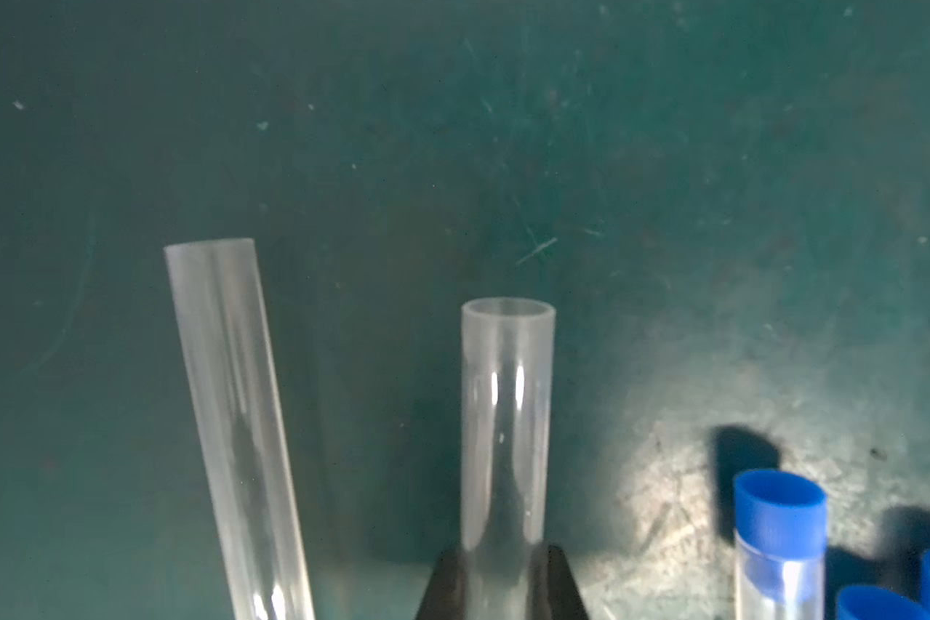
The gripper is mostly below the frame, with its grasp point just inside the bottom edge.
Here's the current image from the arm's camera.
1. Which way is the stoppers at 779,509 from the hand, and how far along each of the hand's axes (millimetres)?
Right: 50 millimetres / up: 19 millimetres / forward: 0 millimetres
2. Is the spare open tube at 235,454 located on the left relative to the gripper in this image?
Yes
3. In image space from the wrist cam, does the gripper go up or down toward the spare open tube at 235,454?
Up
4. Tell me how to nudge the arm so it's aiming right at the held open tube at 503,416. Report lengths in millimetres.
Right: 1 millimetre / up: 32 millimetres
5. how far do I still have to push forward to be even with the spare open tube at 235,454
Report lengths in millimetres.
About 13 millimetres
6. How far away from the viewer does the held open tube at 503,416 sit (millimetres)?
About 88 millimetres
